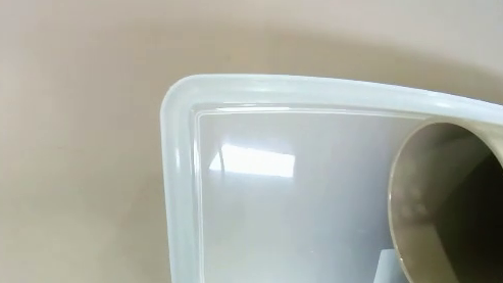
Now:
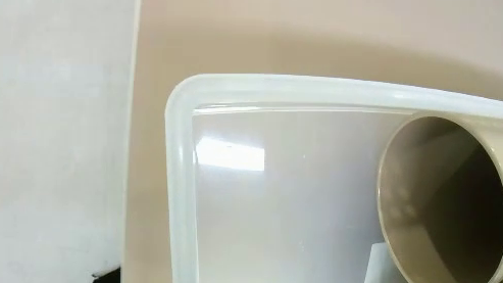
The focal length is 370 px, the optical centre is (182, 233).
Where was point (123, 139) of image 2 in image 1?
hidden
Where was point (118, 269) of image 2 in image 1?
hidden
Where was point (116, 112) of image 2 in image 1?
hidden
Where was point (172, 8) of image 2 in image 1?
out of view
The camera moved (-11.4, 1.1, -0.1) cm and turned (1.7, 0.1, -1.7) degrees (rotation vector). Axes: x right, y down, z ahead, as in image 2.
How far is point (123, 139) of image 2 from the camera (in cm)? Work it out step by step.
Same point in image 1: hidden, so can't triangulate
Depth by eye ≈ 112.6 cm
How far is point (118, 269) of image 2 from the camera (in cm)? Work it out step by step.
Same point in image 1: hidden, so can't triangulate
Depth by eye ≈ 134.0 cm
